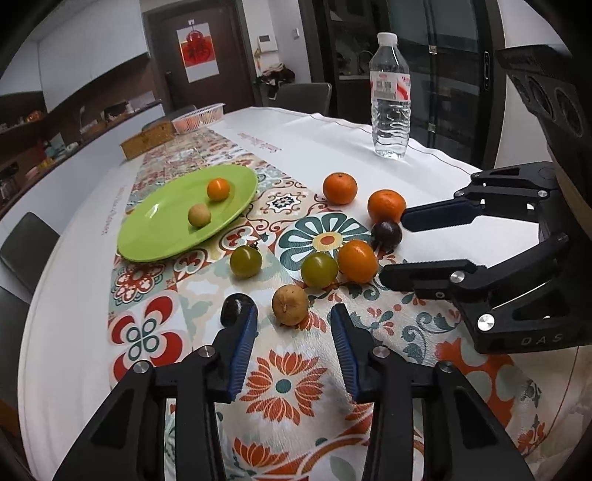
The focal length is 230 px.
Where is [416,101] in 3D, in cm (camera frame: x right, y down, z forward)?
(79.2, -96.7, 107.0)

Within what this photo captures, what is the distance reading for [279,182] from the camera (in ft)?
1.031

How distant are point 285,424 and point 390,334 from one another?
91 millimetres

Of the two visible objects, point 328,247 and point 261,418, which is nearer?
point 261,418

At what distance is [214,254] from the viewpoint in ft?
0.734

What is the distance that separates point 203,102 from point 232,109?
332 mm

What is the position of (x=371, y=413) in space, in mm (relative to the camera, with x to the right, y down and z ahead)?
(46, 96, 104)

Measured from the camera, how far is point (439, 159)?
0.329m

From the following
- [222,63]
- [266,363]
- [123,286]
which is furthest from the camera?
[222,63]

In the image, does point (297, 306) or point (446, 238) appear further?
point (446, 238)

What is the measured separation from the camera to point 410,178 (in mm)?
283

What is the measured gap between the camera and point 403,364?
68 millimetres

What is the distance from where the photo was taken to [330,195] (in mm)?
244

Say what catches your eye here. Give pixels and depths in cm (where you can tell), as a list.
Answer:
- water bottle (390, 100)
- dark fruit (386, 233): 18.7 cm
- green plate (163, 229): 26.8 cm
- small orange fruit (218, 189): 27.5 cm
- dark plum (234, 304): 15.2 cm
- tan fruit (199, 215): 24.0 cm

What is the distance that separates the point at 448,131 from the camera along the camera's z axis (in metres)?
0.934

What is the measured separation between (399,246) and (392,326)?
82 mm

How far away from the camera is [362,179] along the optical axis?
0.961 feet

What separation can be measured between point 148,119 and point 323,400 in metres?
2.061
